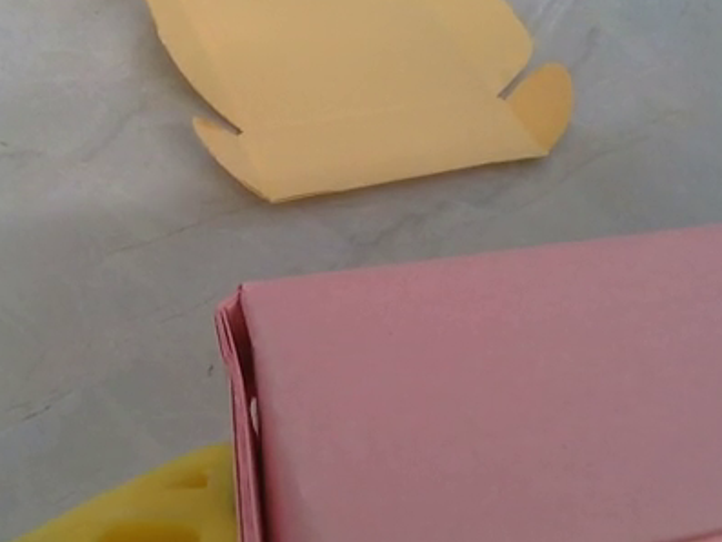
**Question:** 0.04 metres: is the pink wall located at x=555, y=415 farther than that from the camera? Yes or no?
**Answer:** yes

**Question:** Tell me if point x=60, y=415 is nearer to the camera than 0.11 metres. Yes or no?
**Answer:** no

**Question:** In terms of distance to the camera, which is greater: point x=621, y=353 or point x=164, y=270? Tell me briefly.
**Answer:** Farther: point x=164, y=270

